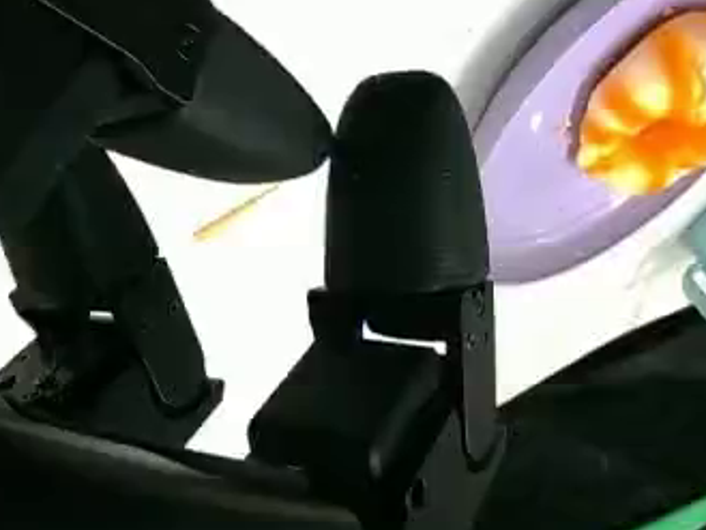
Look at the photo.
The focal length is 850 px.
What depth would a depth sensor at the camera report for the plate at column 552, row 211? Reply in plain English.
The camera is separated from the plate at column 552, row 211 by 43.0 cm.
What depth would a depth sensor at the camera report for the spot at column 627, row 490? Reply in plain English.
The camera is separated from the spot at column 627, row 490 by 98.5 cm.
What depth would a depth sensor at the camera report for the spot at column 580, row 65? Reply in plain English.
The camera is separated from the spot at column 580, row 65 by 35.8 cm.
